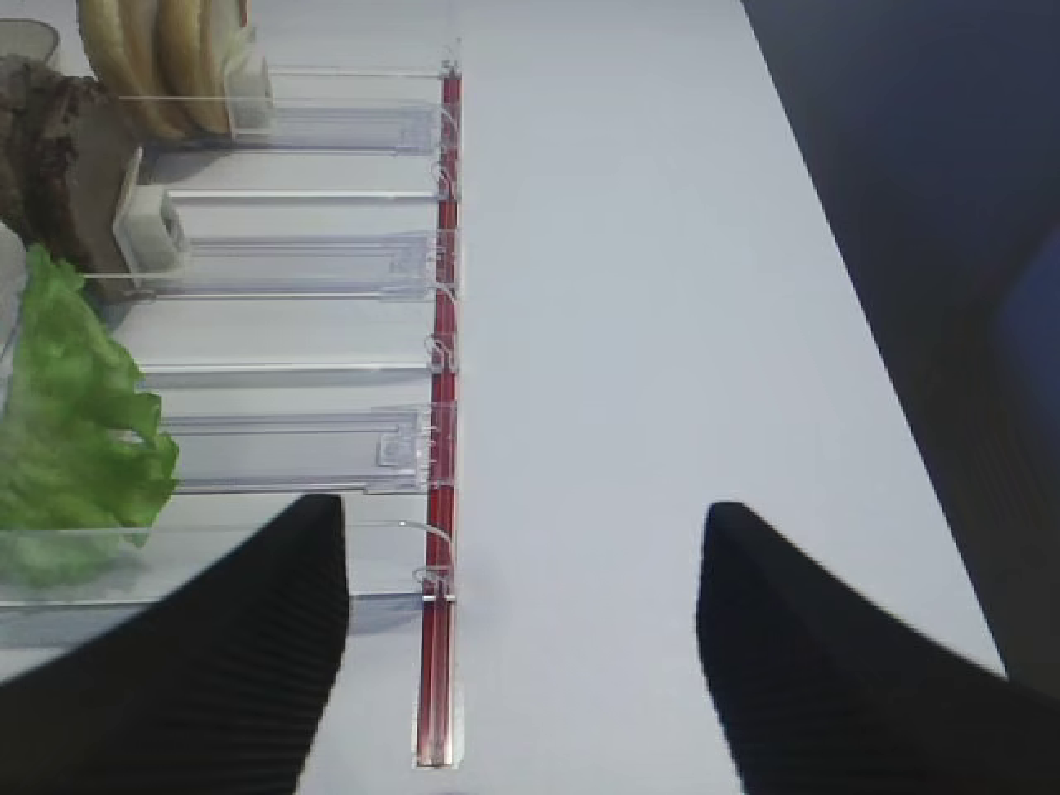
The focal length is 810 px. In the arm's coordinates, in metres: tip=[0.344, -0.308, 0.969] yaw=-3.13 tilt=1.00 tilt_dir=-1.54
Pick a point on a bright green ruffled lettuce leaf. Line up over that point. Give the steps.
Bright green ruffled lettuce leaf: at (86, 454)
Where the gripper would land: (541, 765)
Offset right in the image ≈ -0.149 m
Offset up in the image ≈ 0.083 m
Image right, in the arm's axes = (cos(yaw), sin(yaw)) = (cos(-3.13), sin(-3.13)) = (-1.000, -0.012)
Image up, in the arm's axes = (-sin(yaw), cos(yaw)) = (0.012, -1.000)
Move = offset right × image right + offset up × image up = -0.149 × (-1.000, -0.012) + 0.083 × (0.012, -1.000) = (0.150, -0.081) m
Goal = tip + move = (0.344, -0.308) + (0.150, -0.081) = (0.494, -0.389) m
Distance to move = √(0.150² + (-0.081)²) = 0.170 m
Lined up before moving (within 0.02 m)? 0.170 ≥ 0.02, so no
